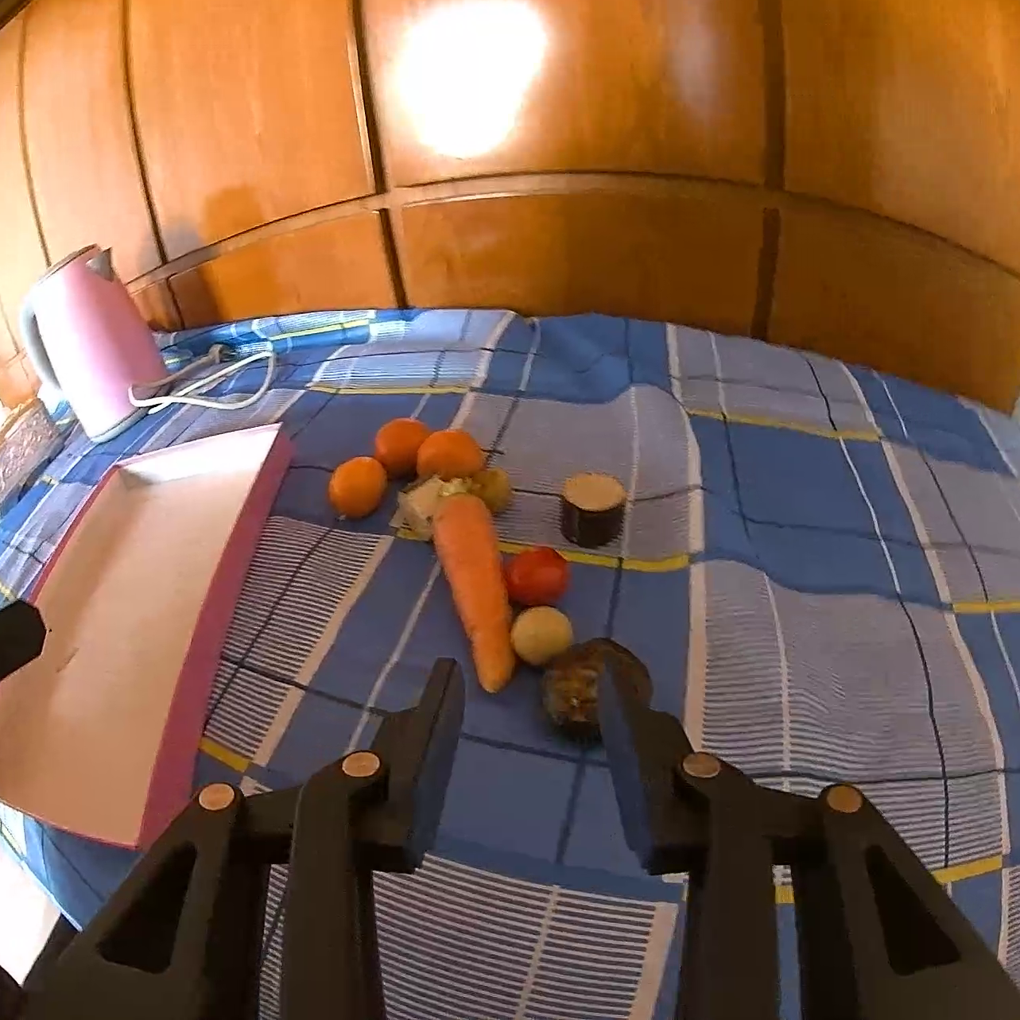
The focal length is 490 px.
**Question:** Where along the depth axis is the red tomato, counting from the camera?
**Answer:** 22.5cm

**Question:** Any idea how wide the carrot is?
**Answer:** 2.5cm

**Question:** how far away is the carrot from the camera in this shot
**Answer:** 23.0cm

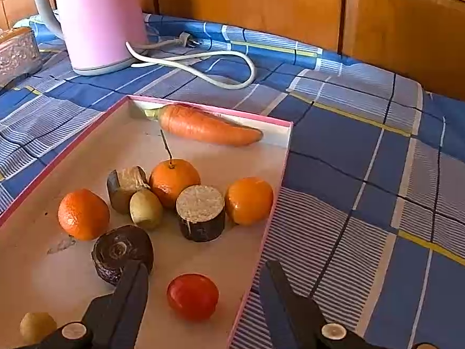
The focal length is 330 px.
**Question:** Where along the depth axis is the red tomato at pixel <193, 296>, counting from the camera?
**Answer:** 18.4cm

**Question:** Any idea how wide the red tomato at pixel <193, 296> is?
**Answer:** 3.1cm

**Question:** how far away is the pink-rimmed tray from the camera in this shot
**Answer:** 22.0cm

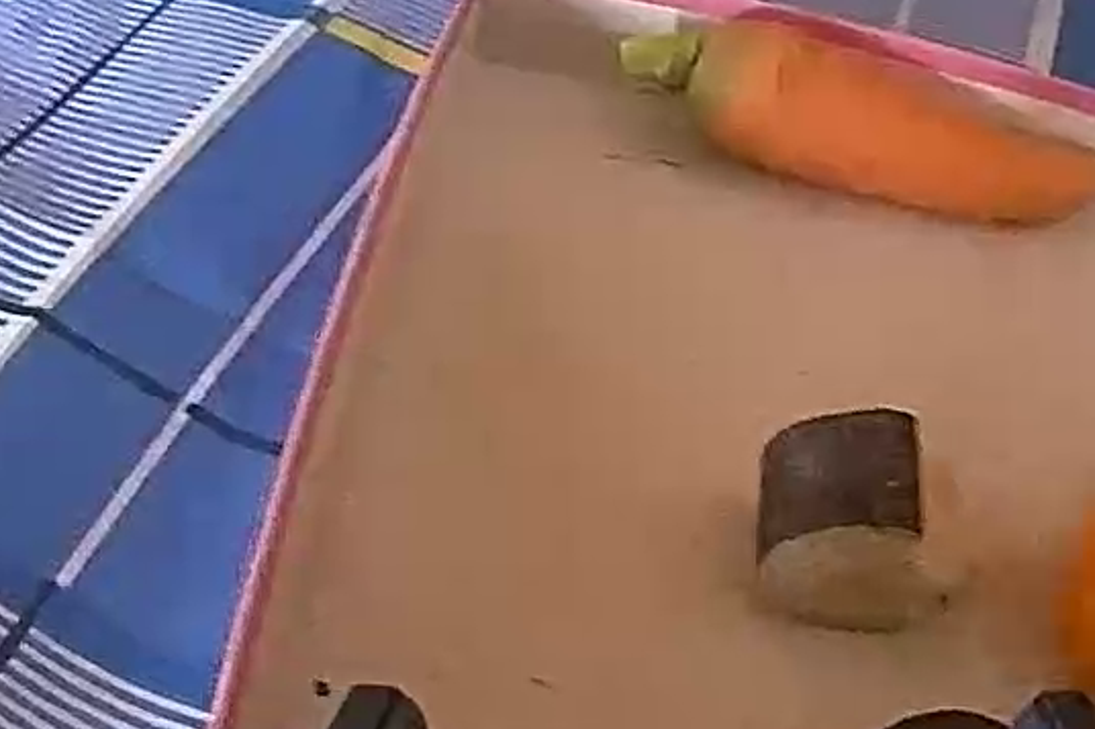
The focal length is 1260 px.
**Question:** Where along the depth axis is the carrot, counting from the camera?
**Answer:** 26.2cm

